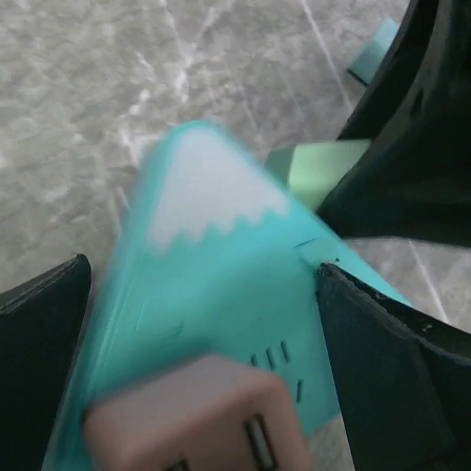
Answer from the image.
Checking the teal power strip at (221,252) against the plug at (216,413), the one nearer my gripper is the teal power strip.
